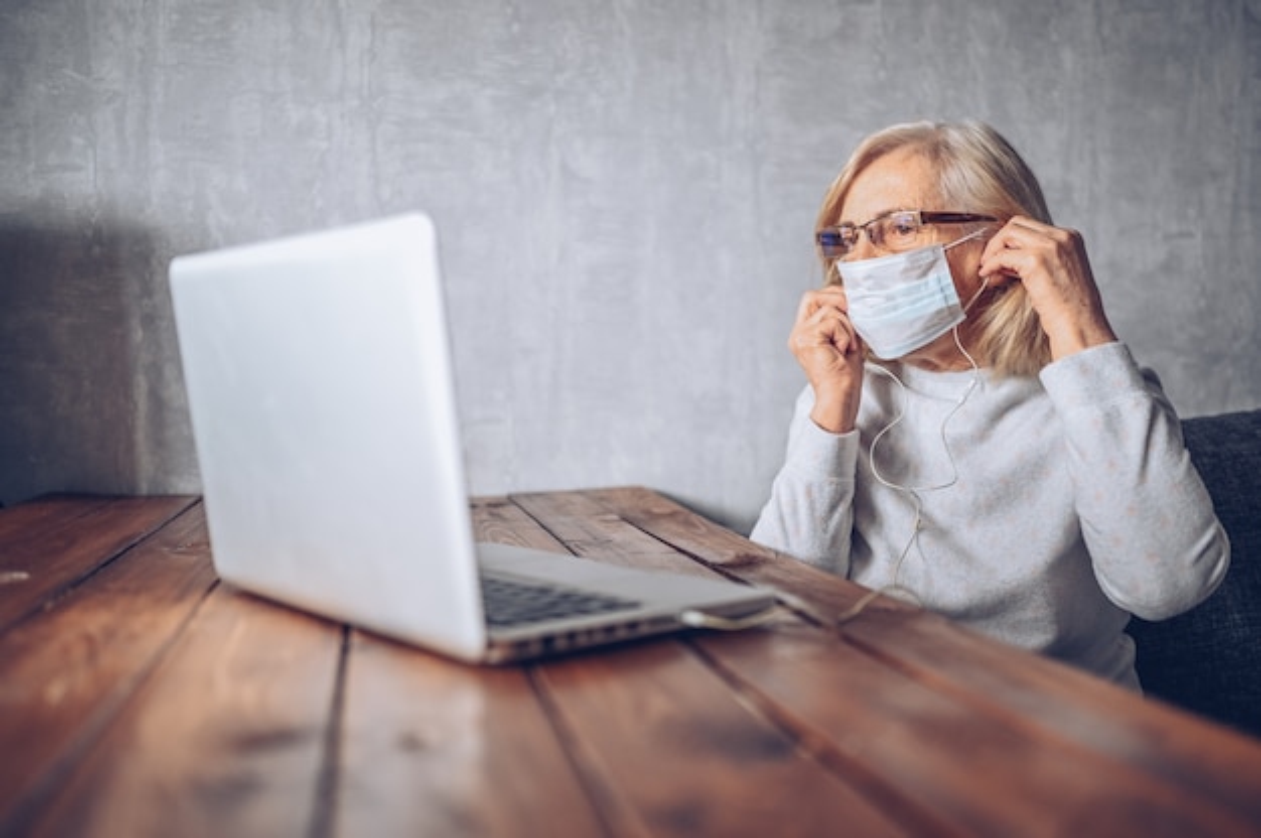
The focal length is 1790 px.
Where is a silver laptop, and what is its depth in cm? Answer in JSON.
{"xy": [377, 456], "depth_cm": 99.4}
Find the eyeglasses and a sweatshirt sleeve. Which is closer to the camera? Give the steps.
Eyeglasses: at (889, 230), depth ≈ 155.9 cm
Sweatshirt sleeve: at (1137, 486), depth ≈ 136.3 cm
Compare the depths: 136.3 < 155.9
Closer: sweatshirt sleeve
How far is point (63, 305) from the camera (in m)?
1.885
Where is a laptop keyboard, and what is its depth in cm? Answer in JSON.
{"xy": [540, 603], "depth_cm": 108.8}
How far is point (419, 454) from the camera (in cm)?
96.3
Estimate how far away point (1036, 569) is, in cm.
147.8
